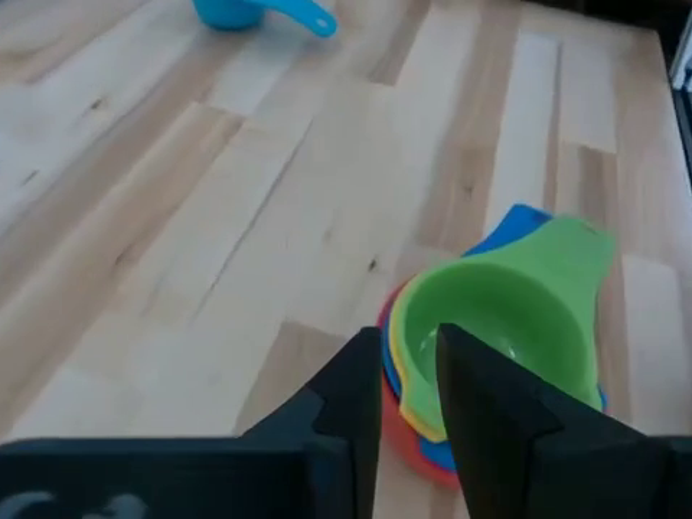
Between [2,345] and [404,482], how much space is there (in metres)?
0.195

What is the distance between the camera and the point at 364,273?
0.260 metres

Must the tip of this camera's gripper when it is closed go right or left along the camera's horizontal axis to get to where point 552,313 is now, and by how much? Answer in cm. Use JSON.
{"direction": "right", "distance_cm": 6.7}

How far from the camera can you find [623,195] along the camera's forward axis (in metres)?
0.313

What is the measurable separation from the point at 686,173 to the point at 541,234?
0.214 metres

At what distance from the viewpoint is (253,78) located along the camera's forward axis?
1.202 ft

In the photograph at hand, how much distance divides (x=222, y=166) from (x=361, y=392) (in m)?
0.259

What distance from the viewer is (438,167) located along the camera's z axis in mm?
317

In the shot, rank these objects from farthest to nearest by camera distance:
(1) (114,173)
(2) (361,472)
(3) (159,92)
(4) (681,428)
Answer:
1. (3) (159,92)
2. (1) (114,173)
3. (4) (681,428)
4. (2) (361,472)

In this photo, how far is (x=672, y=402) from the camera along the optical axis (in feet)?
0.730

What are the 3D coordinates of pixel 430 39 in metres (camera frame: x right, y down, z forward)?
(0.077, -0.200, 0.423)

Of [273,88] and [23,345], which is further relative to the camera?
[273,88]

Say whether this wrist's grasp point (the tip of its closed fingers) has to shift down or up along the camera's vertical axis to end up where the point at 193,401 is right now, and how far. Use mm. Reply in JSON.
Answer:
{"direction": "down", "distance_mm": 43}

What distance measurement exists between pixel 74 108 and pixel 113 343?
0.195m

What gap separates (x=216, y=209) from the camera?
0.281 metres

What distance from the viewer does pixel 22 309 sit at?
0.234 metres

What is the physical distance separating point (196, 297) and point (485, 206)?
0.183 metres

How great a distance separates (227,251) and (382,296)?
0.090 metres

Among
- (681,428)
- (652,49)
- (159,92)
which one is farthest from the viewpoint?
(652,49)

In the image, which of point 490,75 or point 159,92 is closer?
point 159,92

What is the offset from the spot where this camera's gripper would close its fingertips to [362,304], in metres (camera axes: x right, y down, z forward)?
(-0.005, 0.004, 0.138)

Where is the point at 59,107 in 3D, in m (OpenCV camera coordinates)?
(-0.198, -0.106, 0.330)

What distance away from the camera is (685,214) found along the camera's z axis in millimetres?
306

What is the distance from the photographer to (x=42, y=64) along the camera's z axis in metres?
0.360

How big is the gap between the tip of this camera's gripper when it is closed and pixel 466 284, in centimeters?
9.1

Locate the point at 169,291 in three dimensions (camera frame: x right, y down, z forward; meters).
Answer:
(-0.091, 0.017, 0.245)

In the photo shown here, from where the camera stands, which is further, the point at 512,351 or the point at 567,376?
the point at 512,351
